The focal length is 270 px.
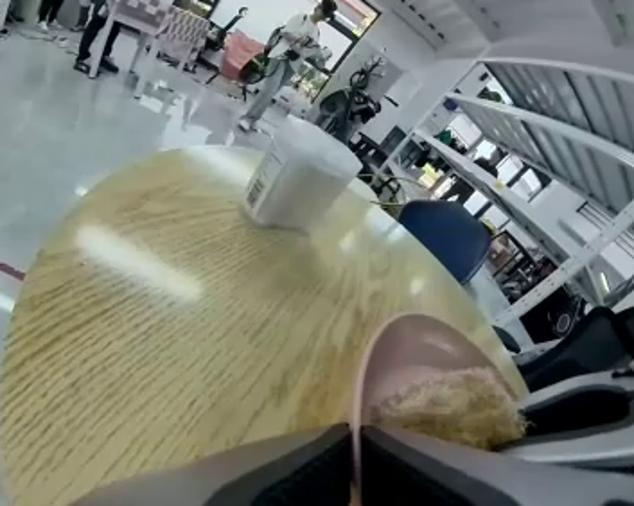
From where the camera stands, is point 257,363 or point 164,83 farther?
point 164,83

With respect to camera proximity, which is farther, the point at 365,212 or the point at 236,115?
the point at 236,115

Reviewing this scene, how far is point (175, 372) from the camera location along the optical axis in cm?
11.0

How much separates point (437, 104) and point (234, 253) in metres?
2.63

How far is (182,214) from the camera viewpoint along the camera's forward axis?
0.613ft

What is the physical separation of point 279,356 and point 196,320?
0.163ft

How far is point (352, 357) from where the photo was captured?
18.0cm

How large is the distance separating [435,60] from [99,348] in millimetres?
5913

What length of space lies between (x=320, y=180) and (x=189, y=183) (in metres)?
0.11

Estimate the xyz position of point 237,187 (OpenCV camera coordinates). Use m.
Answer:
(-0.074, -0.062, 0.254)

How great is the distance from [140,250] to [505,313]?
1.09 meters

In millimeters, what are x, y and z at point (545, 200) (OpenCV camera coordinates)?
(5742, -1559, 5574)

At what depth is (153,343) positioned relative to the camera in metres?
0.11

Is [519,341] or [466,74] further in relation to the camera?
[466,74]

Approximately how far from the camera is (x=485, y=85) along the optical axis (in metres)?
4.20

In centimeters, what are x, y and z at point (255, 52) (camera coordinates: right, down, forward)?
(-98.4, -308.6, 378.2)

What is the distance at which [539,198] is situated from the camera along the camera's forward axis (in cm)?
567.4

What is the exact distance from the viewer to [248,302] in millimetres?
165

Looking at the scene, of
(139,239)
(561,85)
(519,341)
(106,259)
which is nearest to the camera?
(106,259)

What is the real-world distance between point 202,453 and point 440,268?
48.4 cm

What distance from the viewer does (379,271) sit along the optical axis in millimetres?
303

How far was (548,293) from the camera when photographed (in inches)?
29.47

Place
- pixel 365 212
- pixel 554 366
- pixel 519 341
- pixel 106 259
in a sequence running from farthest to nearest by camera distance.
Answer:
pixel 519 341 > pixel 554 366 > pixel 365 212 > pixel 106 259
